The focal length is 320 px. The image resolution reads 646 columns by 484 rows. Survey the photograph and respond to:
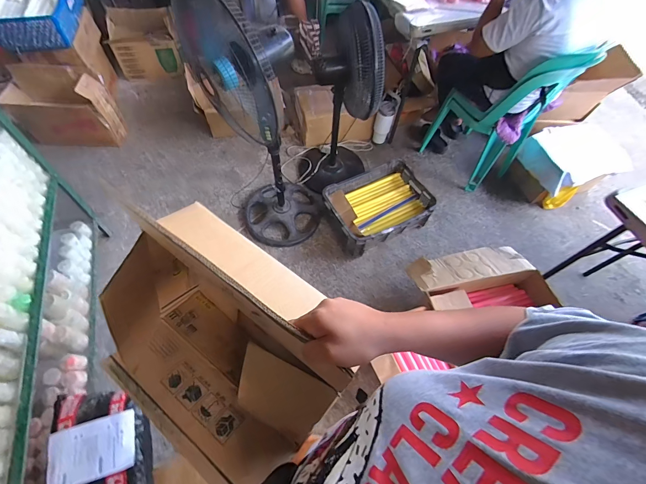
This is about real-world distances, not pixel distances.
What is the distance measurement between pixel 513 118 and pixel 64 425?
2.010 m

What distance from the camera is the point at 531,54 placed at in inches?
48.58

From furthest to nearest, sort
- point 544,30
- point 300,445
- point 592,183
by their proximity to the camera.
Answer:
point 592,183
point 544,30
point 300,445

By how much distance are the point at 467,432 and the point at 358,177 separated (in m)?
1.541

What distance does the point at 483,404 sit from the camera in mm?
225

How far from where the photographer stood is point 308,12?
211.1 cm

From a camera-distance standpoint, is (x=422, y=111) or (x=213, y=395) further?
(x=422, y=111)

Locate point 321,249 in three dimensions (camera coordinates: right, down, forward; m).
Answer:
(-0.010, 0.039, 1.642)

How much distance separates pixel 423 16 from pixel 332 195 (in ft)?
2.951

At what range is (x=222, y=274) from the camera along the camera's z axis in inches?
14.81

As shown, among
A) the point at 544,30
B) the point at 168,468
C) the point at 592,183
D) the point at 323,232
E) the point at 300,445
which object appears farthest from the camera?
the point at 592,183

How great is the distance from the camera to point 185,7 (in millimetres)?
790

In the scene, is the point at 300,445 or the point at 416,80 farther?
the point at 416,80

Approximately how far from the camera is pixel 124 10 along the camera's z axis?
2.001m

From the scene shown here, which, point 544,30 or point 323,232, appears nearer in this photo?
point 544,30

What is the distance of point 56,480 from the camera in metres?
0.809

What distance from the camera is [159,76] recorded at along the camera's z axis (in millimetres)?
2177

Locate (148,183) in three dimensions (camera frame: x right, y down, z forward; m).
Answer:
(-0.972, -0.324, 1.752)

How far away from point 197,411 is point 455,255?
1214 mm

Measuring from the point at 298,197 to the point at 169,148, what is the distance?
90.1 cm

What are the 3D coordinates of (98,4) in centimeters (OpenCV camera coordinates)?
(-142.9, -151.4, 200.6)

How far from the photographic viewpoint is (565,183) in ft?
5.458

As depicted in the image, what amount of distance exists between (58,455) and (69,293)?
1.872 feet
